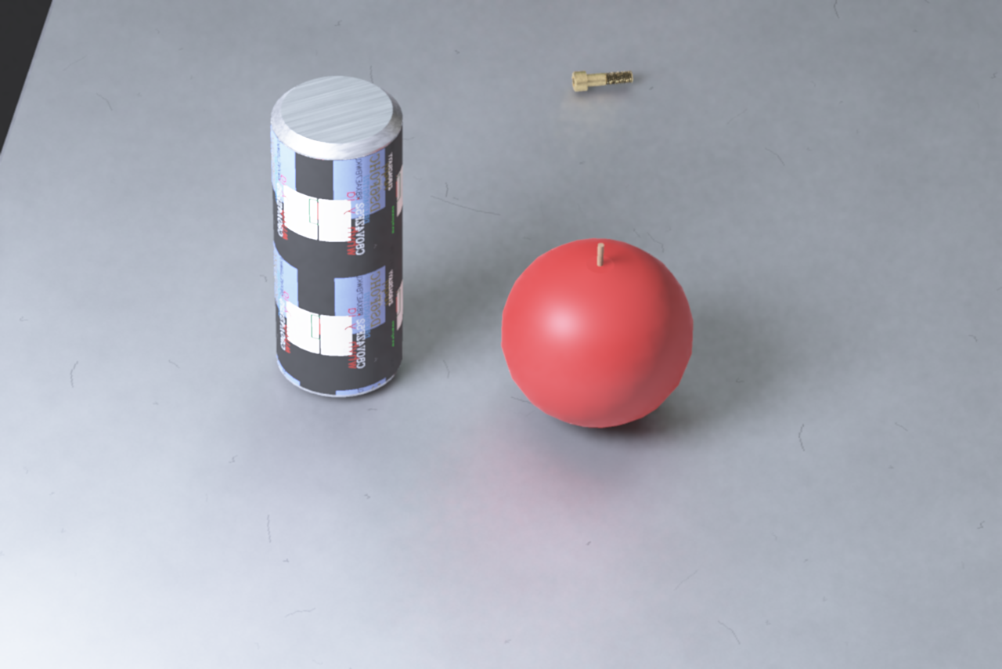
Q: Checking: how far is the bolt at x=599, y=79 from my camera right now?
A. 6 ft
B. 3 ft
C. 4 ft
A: A.
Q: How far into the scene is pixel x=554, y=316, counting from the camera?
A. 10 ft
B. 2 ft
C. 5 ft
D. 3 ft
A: C.
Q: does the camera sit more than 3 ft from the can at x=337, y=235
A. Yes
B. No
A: A.
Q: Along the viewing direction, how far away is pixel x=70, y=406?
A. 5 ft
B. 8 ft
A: A.
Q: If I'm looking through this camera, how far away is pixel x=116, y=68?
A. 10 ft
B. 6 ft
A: B.
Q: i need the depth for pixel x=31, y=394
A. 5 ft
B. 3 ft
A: A.
